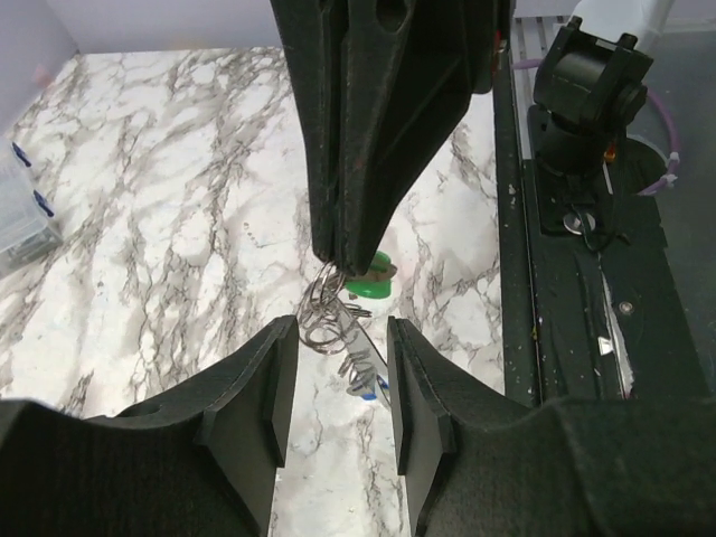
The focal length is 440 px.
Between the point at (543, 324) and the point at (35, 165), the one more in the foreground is the point at (543, 324).
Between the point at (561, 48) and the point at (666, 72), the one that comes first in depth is the point at (561, 48).
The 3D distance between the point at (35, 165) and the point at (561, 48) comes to 0.663 meters.
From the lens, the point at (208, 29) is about 0.719 meters away.
